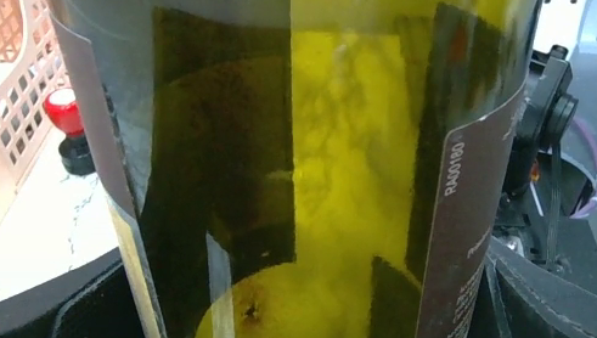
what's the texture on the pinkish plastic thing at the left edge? It has a grid of holes through it.
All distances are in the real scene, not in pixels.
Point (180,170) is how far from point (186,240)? 1.2 centimeters.
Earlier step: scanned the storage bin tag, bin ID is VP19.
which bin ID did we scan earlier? The bin ID scanned was VP19.
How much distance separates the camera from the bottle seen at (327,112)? 6.5 centimeters.
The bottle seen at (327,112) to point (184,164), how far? 2.1 centimeters.
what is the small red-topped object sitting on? It's on a white surface with grey marbled veins.
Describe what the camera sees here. A close-up of a green glass bottle with dark labels fills the middle of the view, with a pale surface, a perforated plastic basket and some black equipment behind it.
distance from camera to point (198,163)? 7.0 centimeters.
